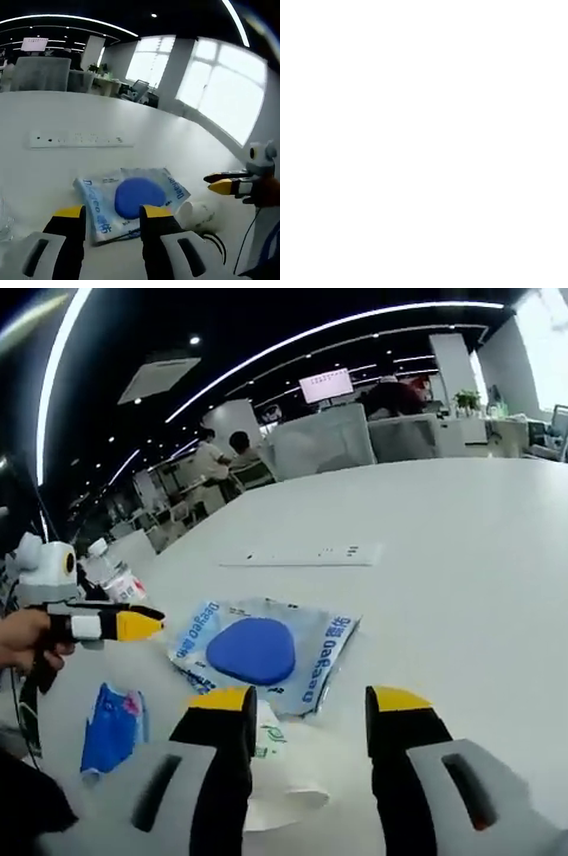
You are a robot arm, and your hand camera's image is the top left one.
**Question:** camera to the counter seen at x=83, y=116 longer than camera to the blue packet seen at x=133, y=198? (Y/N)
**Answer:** Y.

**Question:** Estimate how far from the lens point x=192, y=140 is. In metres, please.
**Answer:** Roughly 0.622 metres.

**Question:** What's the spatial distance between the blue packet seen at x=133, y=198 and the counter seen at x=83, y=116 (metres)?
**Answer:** Roughly 0.351 metres.

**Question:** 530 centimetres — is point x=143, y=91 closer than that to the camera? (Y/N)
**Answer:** Y.

